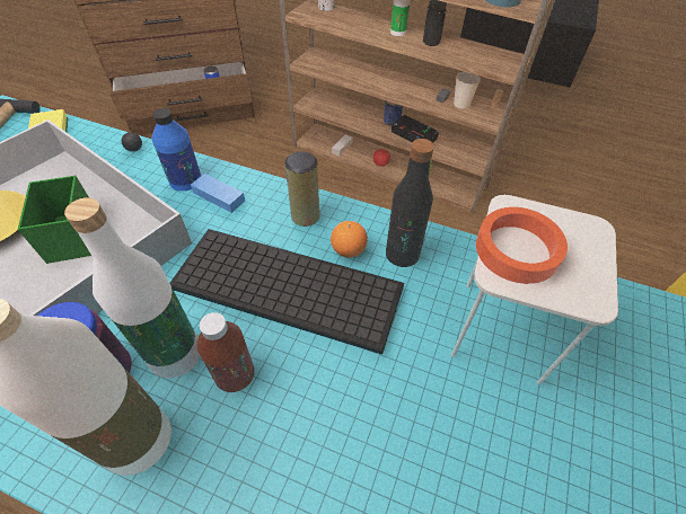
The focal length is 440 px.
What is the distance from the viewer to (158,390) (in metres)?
0.62

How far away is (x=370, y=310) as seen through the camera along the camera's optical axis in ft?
2.24

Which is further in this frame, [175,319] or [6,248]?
[6,248]

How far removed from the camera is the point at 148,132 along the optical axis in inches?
85.75

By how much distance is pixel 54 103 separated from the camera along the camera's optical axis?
234.3cm

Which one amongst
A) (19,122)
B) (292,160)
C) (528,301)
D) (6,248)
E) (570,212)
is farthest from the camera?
(19,122)

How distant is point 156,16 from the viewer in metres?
1.81

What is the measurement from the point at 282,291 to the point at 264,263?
64 millimetres

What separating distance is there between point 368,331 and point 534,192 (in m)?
1.59

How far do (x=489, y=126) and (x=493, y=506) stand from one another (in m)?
1.36

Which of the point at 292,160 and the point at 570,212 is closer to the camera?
the point at 570,212

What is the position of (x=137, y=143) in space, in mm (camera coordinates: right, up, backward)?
(-421, 232, -917)

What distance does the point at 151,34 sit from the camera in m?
1.85

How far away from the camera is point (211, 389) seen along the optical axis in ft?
2.04

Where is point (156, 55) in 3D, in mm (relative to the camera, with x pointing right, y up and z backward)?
(-799, 862, -1921)

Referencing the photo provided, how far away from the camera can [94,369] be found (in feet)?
1.31

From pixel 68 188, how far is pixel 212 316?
441mm
